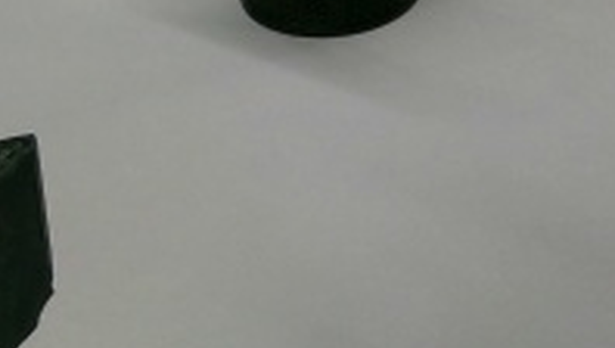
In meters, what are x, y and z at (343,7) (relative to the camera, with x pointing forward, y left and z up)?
(0.268, -0.014, 0.067)

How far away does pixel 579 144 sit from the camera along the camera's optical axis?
0.723 ft

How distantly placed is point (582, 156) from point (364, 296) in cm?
8.6

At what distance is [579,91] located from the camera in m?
0.24

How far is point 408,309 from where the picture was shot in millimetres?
185

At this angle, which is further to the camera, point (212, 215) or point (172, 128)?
point (172, 128)

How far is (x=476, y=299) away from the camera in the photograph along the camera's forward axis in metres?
0.18

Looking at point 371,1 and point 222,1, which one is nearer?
point 371,1

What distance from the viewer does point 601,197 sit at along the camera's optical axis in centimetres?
20.4

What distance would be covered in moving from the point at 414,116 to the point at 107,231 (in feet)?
0.36

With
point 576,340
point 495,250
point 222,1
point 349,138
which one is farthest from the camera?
point 222,1

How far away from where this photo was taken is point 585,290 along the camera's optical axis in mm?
183

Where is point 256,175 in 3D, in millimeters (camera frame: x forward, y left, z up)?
(225, 17, 0)

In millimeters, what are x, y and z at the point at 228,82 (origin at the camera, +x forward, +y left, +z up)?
(262, 31, 36)

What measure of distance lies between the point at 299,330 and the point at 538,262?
0.07 meters

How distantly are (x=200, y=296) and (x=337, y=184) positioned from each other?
5.6cm

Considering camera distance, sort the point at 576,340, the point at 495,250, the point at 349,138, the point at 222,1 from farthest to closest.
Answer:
the point at 222,1 > the point at 349,138 > the point at 495,250 > the point at 576,340

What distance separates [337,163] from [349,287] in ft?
0.16

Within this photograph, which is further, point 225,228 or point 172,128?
point 172,128

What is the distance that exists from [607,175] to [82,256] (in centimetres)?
16.4

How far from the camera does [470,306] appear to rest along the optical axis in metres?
0.18

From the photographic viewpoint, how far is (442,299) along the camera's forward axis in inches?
7.31

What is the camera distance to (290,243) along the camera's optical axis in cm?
20.4
